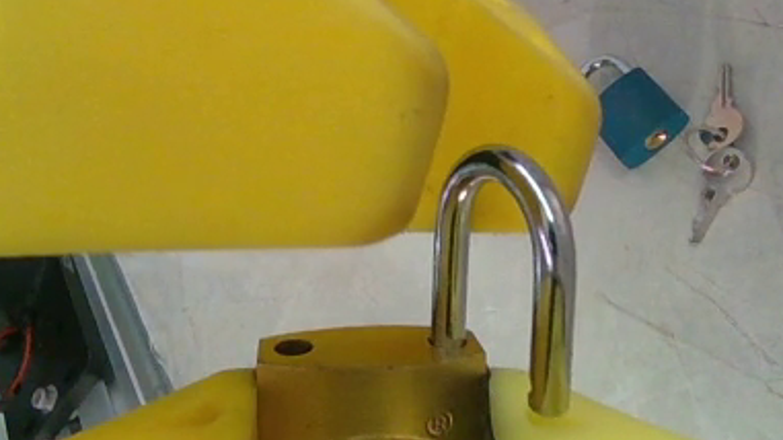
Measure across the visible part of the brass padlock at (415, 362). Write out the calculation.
Physical span ≈ 3.2 cm
Edge pixels: (257, 362), (568, 362)
Span in the image = 568 - 257 = 311 px
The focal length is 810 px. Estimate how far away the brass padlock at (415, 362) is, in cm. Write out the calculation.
Depth = focal length · physical span / span in the image = 810 · 3.2 / 311 = 8.3 cm
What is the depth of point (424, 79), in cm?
5.9
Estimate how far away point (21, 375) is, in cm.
42.5
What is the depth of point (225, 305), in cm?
36.0
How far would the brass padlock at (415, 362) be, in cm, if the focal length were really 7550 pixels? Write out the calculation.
Depth = focal length · physical span / span in the image = 7550 · 3.2 / 311 = 77.7 cm
